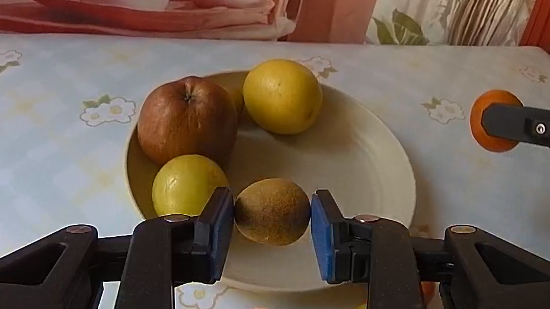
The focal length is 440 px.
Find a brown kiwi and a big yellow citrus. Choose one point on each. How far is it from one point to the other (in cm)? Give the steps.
Brown kiwi: at (272, 209), depth ≈ 14.4 cm
Big yellow citrus: at (285, 96), depth ≈ 31.1 cm
Difference across the image ≈ 3.8 cm
Depth difference = 31.1 - 14.4 = 16.7 cm
Distance = sqrt(difference across the image^2 + depth difference^2) = sqrt(3.8^2 + 16.7^2) = 17.1 cm
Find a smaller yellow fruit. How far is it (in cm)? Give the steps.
Pixel: (186, 184)
Edges: (152, 185), (229, 185)
Apparent size = 229 - 152 = 77 px
Physical size ≈ 4.4 cm
Depth = focal length * physical size / apparent size = 440 * 4.4 / 77 = 25.1 cm
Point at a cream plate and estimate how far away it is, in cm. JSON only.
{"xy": [387, 166], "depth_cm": 31.2}
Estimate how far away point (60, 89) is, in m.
0.346
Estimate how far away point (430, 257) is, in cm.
9.1
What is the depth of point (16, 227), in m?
0.238
